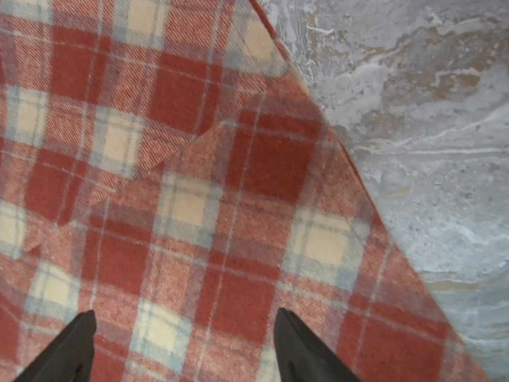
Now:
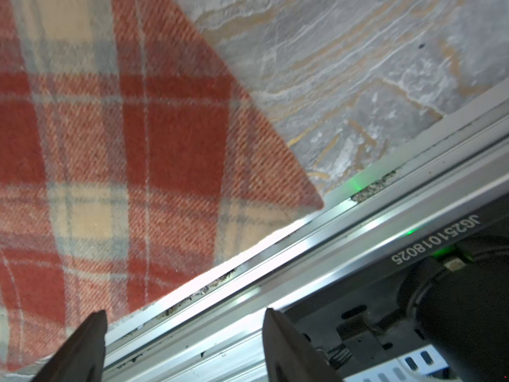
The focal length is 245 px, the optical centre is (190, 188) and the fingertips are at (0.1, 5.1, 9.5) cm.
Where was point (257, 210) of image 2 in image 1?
out of view
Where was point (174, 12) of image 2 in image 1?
[412, 274]
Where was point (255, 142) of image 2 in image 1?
out of view
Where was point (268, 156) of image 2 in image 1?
out of view
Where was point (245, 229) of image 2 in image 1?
out of view
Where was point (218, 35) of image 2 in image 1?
[430, 287]
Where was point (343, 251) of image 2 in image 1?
out of view
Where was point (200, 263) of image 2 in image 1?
out of view
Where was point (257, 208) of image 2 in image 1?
out of view
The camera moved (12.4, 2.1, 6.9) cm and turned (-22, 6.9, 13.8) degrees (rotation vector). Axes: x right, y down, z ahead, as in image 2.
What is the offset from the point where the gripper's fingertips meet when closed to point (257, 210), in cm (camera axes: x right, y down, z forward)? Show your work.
Same point in image 1: out of view, so can't triangulate
Depth by eye ≈ 12.5 cm
Right of the camera = (x - centre x) × depth / focal length = (257 - 190) × 12.5 / 245 = 3.4 cm
Down from the camera = (y - centre y) × depth / focal length = (210 - 188) × 12.5 / 245 = 1.1 cm
From the fingertips = (right, down, depth) - fingertips = (3.4, 1.1, 12.5) - (0.1, 5.1, 9.5) = (3.3, -4.0, 3.0) cm
Is that point where the fingertips would close? no
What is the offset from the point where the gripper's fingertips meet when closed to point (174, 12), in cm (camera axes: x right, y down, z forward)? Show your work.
Same point in image 1: (412, 274)
Lens distortion: small
Corrected for the turn = (412, 274) rotated by (22, -6.9, -13.8) degrees = (362, 129)
Parallax in x = 362 - 174 = 188 px
Pixels from centre = 362 - 190 = 172 px
Depth = (focal length × move right - pixels from centre × move ahead) / parallax = (245 × 12.4 - 172 × 6.9) / 188 = (3038 - 1186.8) / 188 = 1851.2 / 188 = 9.8 cm
Right of the camera ≈ -0.6 cm
Down from the camera ≈ -6.6 cm
From the fingertips = (right, down, depth) - fingertips = (-0.6, -6.6, 9.8) - (0.1, 5.1, 9.5) = (-0.7, -11.7, 0.3) cm
Is that point where the fingertips would close? no
